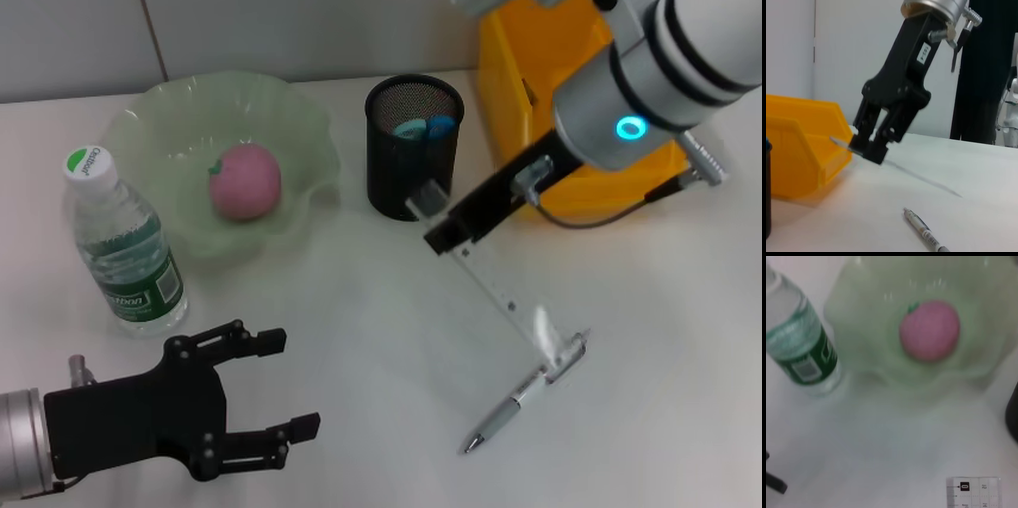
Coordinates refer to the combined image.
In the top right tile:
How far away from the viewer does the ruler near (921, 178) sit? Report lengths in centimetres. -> I'd estimate 56.0cm.
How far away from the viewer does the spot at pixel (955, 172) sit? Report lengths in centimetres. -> I'd estimate 60.4cm.
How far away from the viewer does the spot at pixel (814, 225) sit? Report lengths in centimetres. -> I'd estimate 39.1cm.
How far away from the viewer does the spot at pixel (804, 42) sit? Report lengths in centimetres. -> I'd estimate 83.7cm.
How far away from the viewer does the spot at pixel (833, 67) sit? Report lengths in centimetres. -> I'd estimate 89.8cm.
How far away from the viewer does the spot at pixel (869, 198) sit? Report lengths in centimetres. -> I'd estimate 47.2cm.
